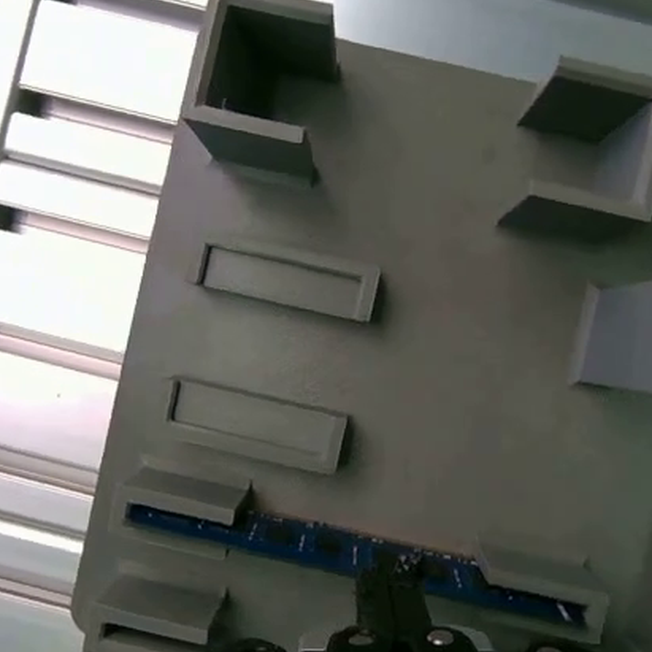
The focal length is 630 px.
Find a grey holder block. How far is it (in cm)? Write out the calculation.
Pixel: (600, 119)
Opposite edges: (570, 236), (607, 68)
Size in pixels = sqrt((607 - 570)^2 + (236 - 68)^2) = 172 px
Real size: about 4.7 cm
Distance = focal length * real size / size in pixels = 630 * 4.7 / 172 = 17.2 cm
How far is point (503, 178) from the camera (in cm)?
20.0
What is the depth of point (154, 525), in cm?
17.8
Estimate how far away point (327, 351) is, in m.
0.202
